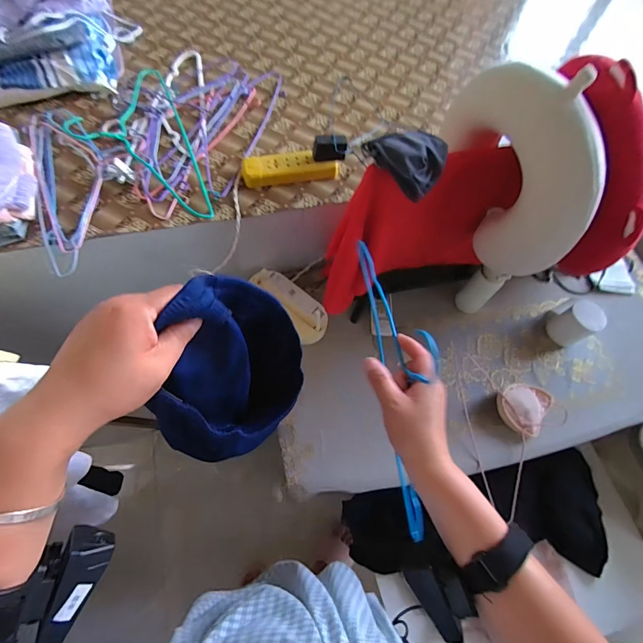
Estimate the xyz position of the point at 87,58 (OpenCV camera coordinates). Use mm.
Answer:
(-535, -600, 847)

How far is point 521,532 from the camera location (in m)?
0.31

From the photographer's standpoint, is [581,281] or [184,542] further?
[184,542]

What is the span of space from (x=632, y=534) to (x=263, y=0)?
72.13 inches

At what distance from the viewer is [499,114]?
1.810 feet

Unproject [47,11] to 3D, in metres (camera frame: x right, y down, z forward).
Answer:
(-0.617, -0.699, 0.837)

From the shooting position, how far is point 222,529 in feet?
7.04

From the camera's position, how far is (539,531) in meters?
0.93

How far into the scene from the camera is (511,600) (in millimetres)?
291

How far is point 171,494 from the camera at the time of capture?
211.1cm

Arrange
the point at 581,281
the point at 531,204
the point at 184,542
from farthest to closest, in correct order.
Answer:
the point at 184,542
the point at 581,281
the point at 531,204

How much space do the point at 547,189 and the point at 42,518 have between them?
0.65m

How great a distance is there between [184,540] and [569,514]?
194.6 centimetres

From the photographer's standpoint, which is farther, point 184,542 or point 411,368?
point 184,542

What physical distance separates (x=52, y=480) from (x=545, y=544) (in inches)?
42.88

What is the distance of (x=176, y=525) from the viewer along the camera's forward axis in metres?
2.08

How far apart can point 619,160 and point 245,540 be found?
2176 millimetres

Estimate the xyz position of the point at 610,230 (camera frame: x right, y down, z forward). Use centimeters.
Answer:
(42.5, -13.3, 54.5)

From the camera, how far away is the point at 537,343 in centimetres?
98.1

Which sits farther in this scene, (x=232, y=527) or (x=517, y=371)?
(x=232, y=527)

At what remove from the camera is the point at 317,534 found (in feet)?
4.10

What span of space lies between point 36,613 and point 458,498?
313mm

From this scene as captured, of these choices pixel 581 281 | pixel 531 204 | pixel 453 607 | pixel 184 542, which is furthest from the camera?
pixel 184 542
